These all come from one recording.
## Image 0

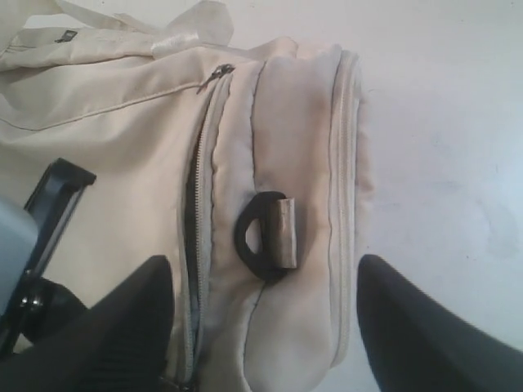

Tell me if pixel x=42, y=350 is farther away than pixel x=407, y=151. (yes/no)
No

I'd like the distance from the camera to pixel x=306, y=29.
506 mm

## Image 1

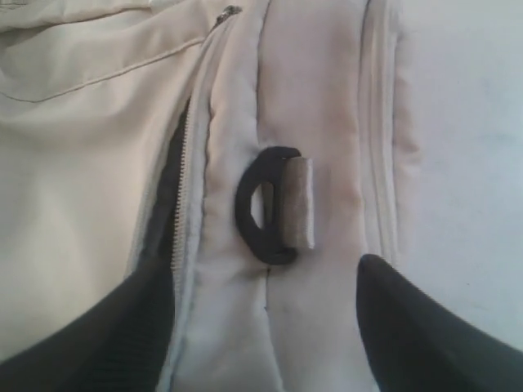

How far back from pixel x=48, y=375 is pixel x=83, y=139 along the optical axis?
260 mm

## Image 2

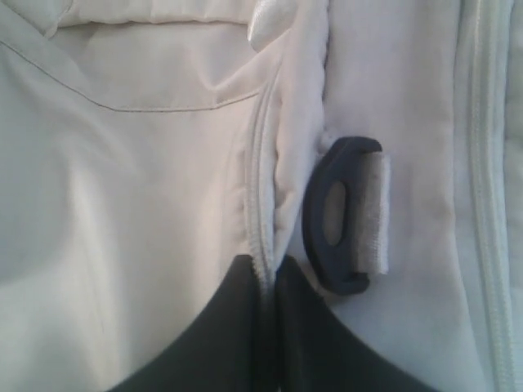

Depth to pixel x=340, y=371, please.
64 mm

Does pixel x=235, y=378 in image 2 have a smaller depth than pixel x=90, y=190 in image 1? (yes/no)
Yes

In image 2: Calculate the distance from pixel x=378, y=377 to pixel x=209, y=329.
33 mm

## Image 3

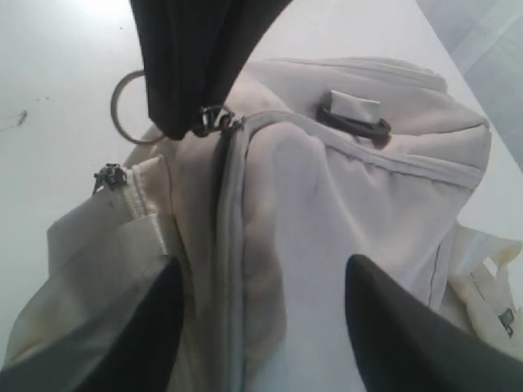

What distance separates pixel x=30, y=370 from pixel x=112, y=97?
350 mm

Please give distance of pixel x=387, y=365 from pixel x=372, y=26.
718 mm

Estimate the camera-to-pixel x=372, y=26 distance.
702 mm

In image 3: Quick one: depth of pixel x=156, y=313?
89 mm

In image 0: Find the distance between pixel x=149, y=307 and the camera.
98 mm

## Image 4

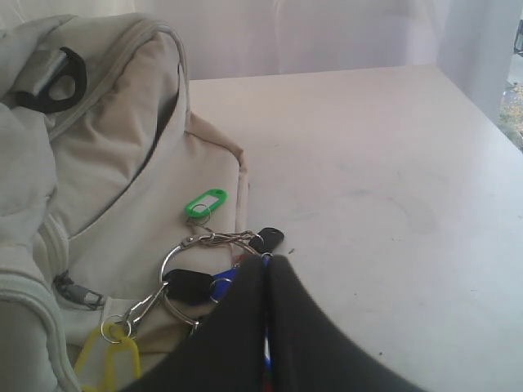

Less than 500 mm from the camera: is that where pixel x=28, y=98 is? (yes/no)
Yes

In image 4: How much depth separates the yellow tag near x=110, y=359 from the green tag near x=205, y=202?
124 mm

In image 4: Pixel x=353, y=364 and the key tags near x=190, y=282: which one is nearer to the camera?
Pixel x=353, y=364

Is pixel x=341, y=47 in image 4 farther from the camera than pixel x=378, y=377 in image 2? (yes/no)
Yes

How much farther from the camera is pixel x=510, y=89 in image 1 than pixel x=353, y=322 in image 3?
270 mm

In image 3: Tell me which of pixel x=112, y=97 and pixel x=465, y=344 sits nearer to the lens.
Pixel x=465, y=344

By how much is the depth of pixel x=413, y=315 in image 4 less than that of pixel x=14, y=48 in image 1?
60 mm

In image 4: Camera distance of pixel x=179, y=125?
338 mm

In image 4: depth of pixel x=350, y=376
63 mm

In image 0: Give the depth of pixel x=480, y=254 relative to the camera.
365 mm

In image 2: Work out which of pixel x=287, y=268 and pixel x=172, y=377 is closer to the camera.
Pixel x=172, y=377

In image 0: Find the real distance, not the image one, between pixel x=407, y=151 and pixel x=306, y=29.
205 mm

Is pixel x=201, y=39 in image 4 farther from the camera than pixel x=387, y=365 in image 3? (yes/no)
Yes

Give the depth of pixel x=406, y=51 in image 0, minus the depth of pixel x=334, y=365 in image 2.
416 mm

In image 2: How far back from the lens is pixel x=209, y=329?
79 mm

